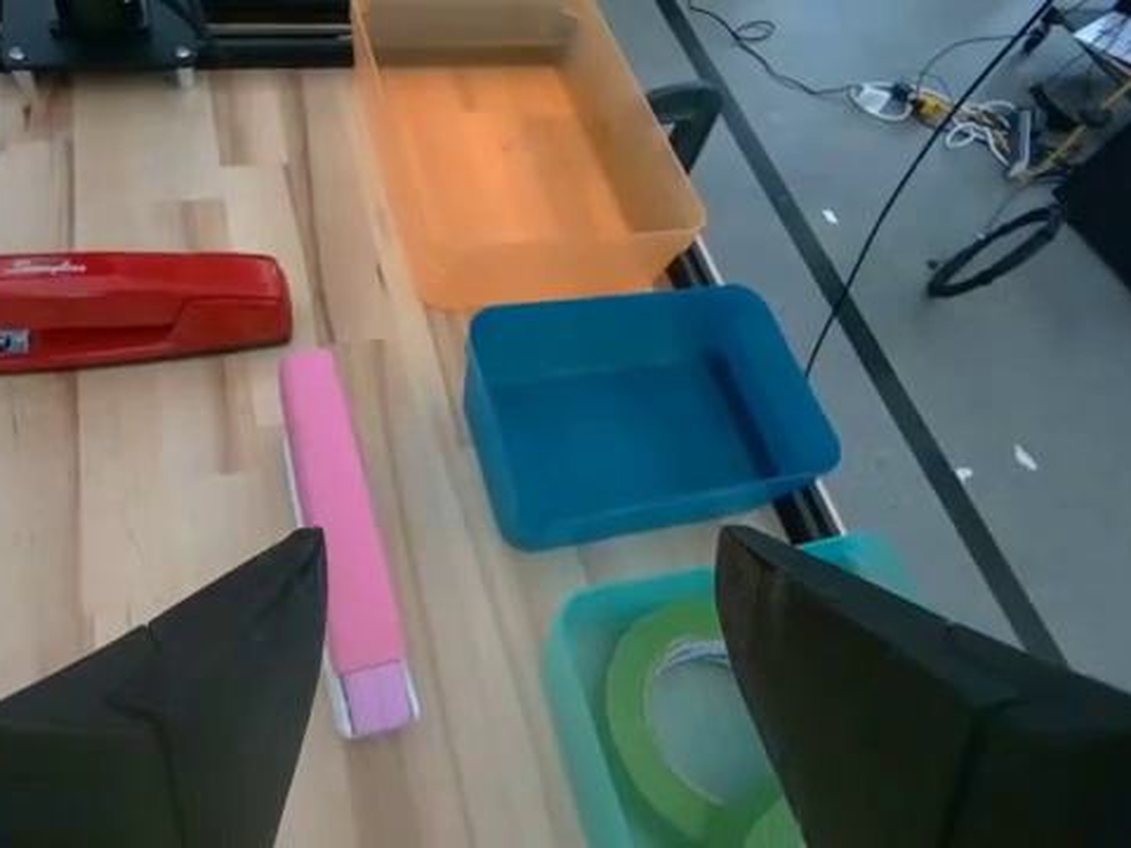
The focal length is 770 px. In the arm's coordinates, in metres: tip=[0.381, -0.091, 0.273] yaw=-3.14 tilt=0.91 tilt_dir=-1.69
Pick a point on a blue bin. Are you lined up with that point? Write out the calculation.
Blue bin: at (649, 425)
Going straight down, the gripper lands at: (381, 787)
Offset right in the picture ≈ 0.152 m
Offset up in the picture ≈ 0.207 m
Picture right, in the arm's axes = (cos(yaw), sin(yaw)) = (cos(-3.14), sin(-3.14)) = (-1.000, -0.002)
Picture up, in the arm's axes = (-sin(yaw), cos(yaw)) = (0.002, -1.000)
Move = offset right * picture right + offset up * picture up = 0.152 * (-1.000, -0.002) + 0.207 * (0.002, -1.000) = (-0.152, -0.207) m
Target = tip + move = (0.381, -0.091) + (-0.152, -0.207) = (0.229, -0.298) m
Distance to move = sqrt((-0.152)^2 + (-0.207)^2) = 0.257 m
Lined up (within 0.02 m)? 0.257 >= 0.02, so no
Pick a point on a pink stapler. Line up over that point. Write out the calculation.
Pink stapler: at (373, 691)
Going straight down, the gripper lands at: (381, 787)
Offset right in the picture ≈ -0.009 m
Offset up in the picture ≈ 0.033 m
Picture right, in the arm's axes = (cos(yaw), sin(yaw)) = (cos(-3.14), sin(-3.14)) = (-1.000, -0.002)
Picture up, in the arm's axes = (-sin(yaw), cos(yaw)) = (0.002, -1.000)
Move = offset right * picture right + offset up * picture up = -0.009 * (-1.000, -0.002) + 0.033 * (0.002, -1.000) = (0.009, -0.033) m
Target = tip + move = (0.381, -0.091) + (0.009, -0.033) = (0.390, -0.124) m
Distance to move = sqrt(0.009^2 + (-0.033)^2) = 0.034 m
Lined up to begin with (within 0.02 m)? 0.034 >= 0.02, so no
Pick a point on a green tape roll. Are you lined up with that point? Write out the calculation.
Green tape roll: at (670, 637)
Going straight down, the gripper lands at: (381, 787)
Offset right in the picture ≈ 0.139 m
Offset up in the picture ≈ 0.069 m
Picture right, in the arm's axes = (cos(yaw), sin(yaw)) = (cos(-3.14), sin(-3.14)) = (-1.000, -0.002)
Picture up, in the arm's axes = (-sin(yaw), cos(yaw)) = (0.002, -1.000)
Move = offset right * picture right + offset up * picture up = 0.139 * (-1.000, -0.002) + 0.069 * (0.002, -1.000) = (-0.139, -0.069) m
Target = tip + move = (0.381, -0.091) + (-0.139, -0.069) = (0.242, -0.160) m
Distance to move = sqrt((-0.139)^2 + (-0.069)^2) = 0.155 m
Lined up (within 0.02 m)? 0.155 >= 0.02, so no
